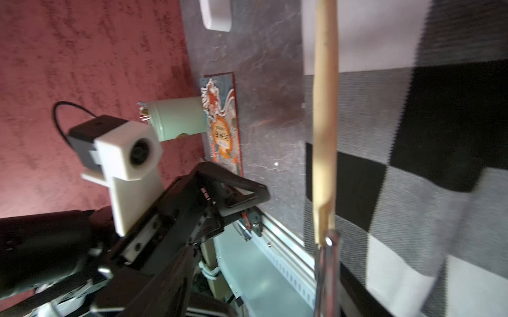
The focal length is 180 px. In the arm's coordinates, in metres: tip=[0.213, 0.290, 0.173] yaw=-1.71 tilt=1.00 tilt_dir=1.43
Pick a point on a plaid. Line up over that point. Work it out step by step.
Plaid: pixel (422, 206)
Spot straight below the gripper: (388, 172)
Offset right in the image: about 0.030 m
Offset up in the image: about -0.014 m
Image right, in the arm's axes = (cos(yaw), sin(yaw)) = (cos(-1.71), sin(-1.71)) = (-0.139, -0.990)
Image up, in the arm's axes = (-sin(yaw), cos(yaw)) = (0.990, -0.139)
Move = offset right * image right + offset up * image up = 0.030 * (-0.139, -0.990) + (-0.014) * (0.990, -0.139) = (-0.018, -0.028) m
Goal = tip + move = (0.213, 0.290) + (-0.018, -0.028) = (0.195, 0.262) m
Distance to move = sqrt((-0.018)^2 + (-0.028)^2) = 0.033 m
Lined up to begin with (within 0.02 m)? 0.033 >= 0.02, so no
